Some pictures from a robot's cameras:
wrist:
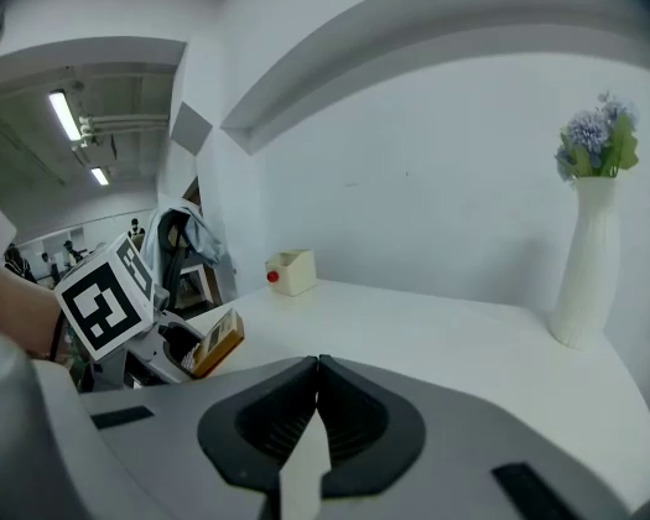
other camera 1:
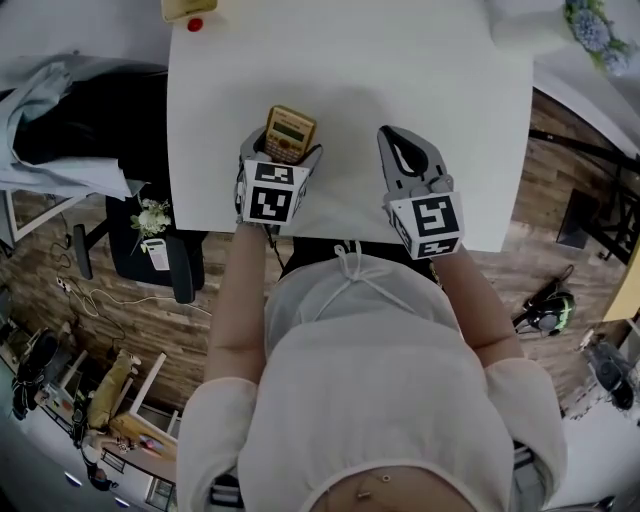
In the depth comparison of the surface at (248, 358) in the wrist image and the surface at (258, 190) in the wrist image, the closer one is the surface at (248, 358) in the wrist image.
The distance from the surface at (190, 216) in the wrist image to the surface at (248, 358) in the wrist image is 55.3 cm.
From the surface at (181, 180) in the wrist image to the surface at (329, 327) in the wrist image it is 208.2 cm.
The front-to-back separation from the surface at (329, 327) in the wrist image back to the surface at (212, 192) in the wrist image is 51.1 cm.
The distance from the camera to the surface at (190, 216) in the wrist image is 57.0 cm.
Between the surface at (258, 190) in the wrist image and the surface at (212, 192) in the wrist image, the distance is 24.2 cm.
